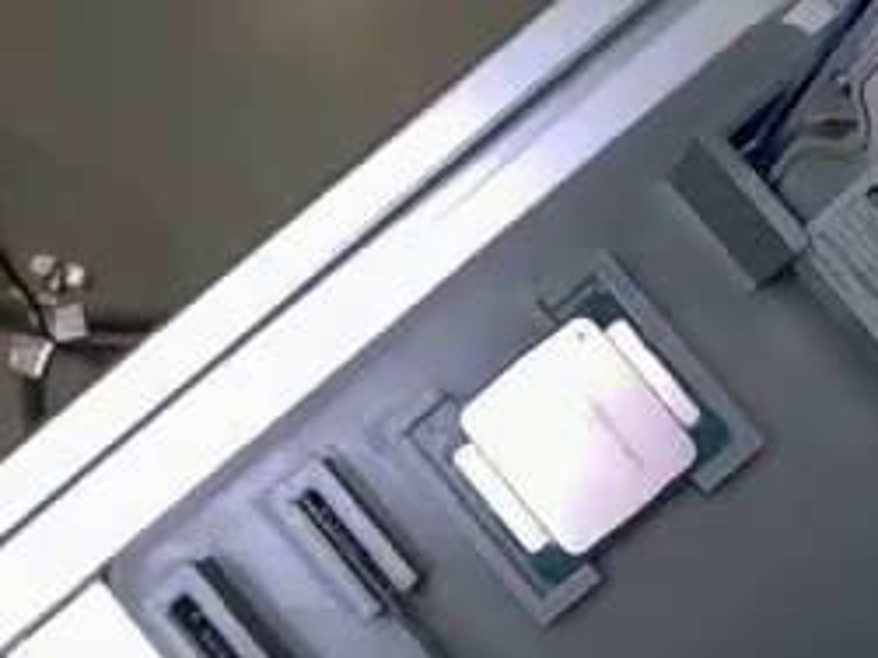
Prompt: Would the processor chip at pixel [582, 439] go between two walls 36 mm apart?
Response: no

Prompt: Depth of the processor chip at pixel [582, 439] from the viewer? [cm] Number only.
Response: 30.2

